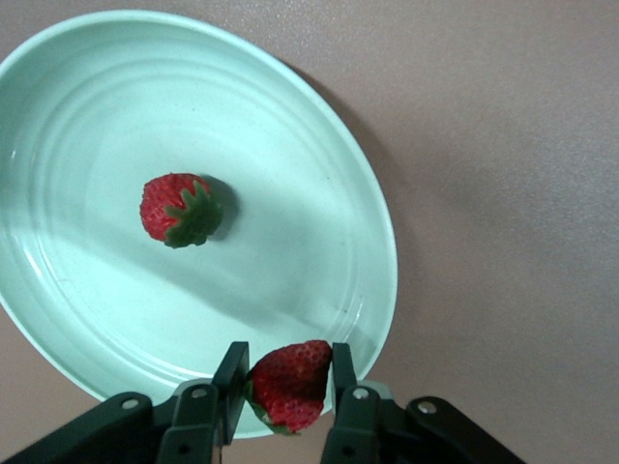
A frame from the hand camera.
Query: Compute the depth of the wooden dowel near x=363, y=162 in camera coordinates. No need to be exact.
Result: I can't tell, because I don't see any wooden dowel.
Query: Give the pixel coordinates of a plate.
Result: x=319, y=184
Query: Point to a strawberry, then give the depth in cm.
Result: x=289, y=384, 14 cm
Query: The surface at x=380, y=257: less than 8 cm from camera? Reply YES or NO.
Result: NO
